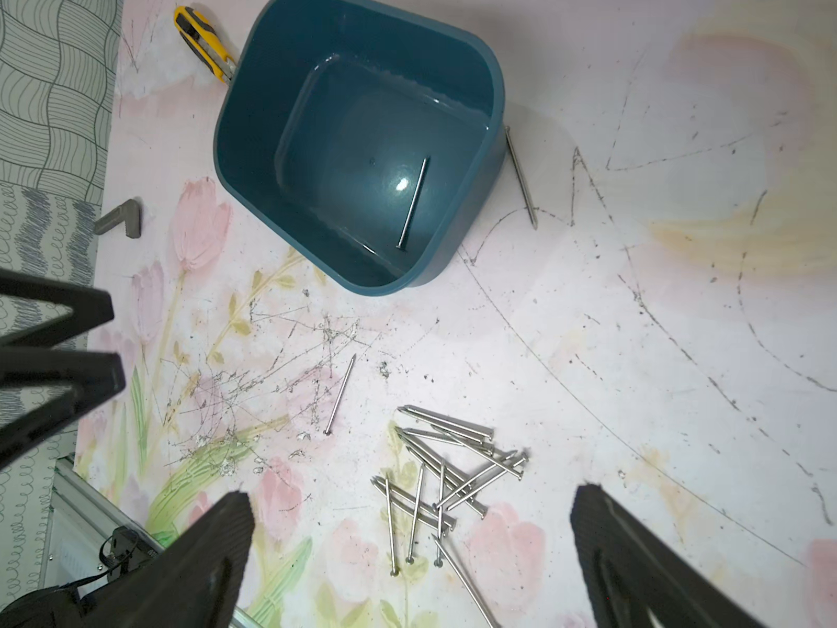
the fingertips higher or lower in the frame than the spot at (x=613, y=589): higher
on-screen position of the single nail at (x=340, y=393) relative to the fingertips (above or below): above
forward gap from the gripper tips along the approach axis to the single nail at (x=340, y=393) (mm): 188
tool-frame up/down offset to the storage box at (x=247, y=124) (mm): up: 83
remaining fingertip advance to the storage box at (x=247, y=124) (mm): 295
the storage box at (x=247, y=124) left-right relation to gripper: left
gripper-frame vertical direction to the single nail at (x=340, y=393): down
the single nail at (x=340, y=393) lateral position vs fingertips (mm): left: 63
